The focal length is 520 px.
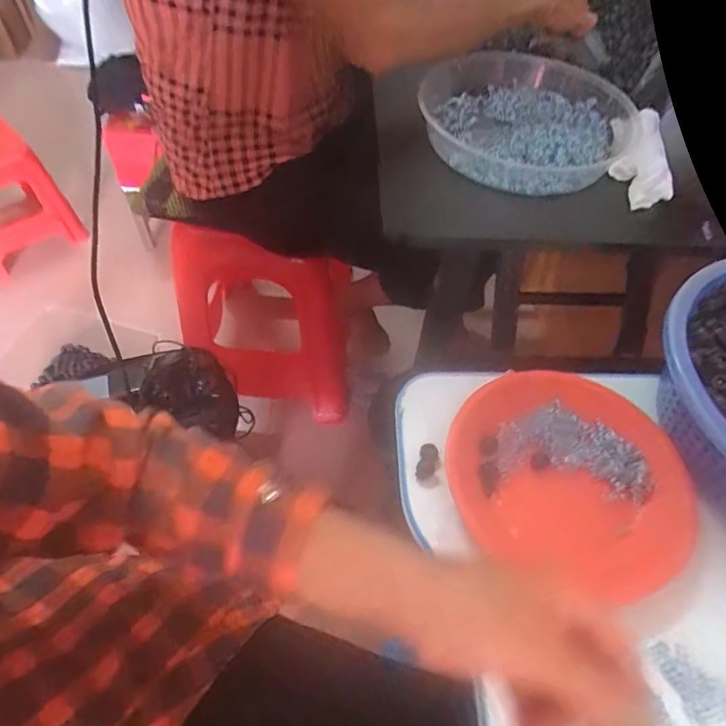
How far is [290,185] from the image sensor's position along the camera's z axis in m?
0.83

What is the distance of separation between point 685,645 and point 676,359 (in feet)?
0.68

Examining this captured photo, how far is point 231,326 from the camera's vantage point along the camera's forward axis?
4.715 feet

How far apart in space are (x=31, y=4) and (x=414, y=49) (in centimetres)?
183.1

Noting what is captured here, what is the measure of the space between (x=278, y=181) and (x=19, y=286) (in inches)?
38.00

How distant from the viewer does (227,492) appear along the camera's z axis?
31.7cm

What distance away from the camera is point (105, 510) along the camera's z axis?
312mm

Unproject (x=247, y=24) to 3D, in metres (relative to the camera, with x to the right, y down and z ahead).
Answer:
(-0.142, -0.416, 0.645)

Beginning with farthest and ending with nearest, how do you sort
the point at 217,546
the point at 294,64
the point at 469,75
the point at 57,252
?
1. the point at 57,252
2. the point at 294,64
3. the point at 469,75
4. the point at 217,546

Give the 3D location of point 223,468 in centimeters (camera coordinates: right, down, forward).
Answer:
(-8.7, 6.6, 32.8)

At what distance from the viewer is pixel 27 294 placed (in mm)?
1402

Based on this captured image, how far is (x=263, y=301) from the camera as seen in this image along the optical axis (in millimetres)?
1402

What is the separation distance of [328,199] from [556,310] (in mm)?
812

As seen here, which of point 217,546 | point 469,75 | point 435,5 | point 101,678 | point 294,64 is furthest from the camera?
point 294,64

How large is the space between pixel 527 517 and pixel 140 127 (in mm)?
1271

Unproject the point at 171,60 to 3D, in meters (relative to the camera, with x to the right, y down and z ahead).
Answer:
(-0.240, -0.378, 0.657)

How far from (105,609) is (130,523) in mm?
131

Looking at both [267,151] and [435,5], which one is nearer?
[435,5]

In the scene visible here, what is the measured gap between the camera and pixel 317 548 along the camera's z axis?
0.959 feet

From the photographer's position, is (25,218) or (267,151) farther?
(25,218)

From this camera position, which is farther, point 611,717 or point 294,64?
point 294,64

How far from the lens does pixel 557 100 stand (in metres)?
0.62

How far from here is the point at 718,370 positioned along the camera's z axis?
41.6 cm
